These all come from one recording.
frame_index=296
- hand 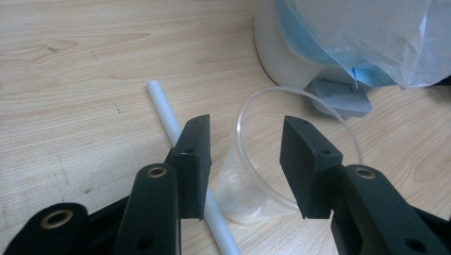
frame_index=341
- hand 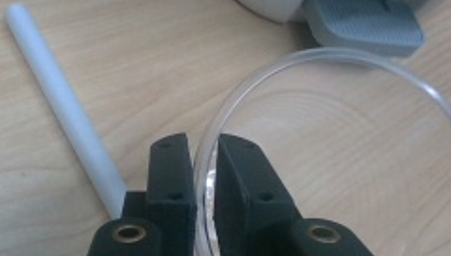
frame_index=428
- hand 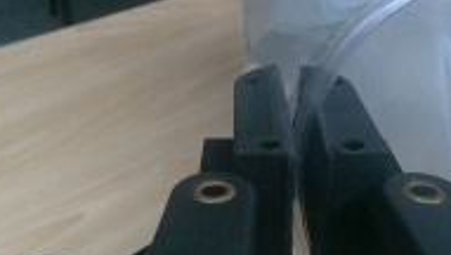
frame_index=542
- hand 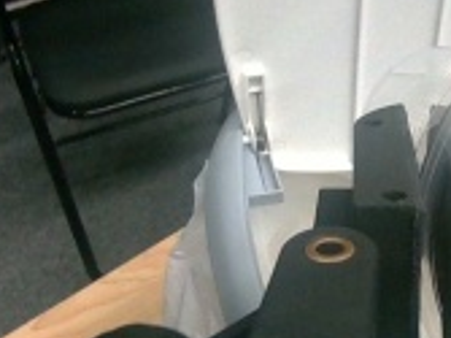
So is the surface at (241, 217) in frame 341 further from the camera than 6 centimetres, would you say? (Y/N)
Y
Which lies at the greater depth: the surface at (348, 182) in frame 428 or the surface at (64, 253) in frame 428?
The surface at (64, 253) in frame 428
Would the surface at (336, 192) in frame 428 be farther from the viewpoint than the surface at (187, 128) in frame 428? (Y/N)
N
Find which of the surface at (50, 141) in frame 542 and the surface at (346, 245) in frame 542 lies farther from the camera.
The surface at (50, 141) in frame 542
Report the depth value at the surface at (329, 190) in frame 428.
Approx. 8.0 centimetres
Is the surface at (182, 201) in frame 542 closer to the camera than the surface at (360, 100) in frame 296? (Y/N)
N
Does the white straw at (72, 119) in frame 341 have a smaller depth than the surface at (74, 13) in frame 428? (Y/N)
Y
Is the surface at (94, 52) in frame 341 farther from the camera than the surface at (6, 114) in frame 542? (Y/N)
N
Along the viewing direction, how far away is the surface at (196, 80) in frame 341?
Approx. 22.1 centimetres
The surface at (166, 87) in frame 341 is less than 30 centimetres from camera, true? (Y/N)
Y
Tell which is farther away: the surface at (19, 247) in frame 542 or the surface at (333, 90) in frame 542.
The surface at (19, 247) in frame 542
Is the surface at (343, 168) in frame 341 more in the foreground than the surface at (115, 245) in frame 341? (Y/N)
N
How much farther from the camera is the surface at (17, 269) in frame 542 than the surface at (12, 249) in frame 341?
115.9 centimetres
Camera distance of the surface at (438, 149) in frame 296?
Approx. 29.3 centimetres
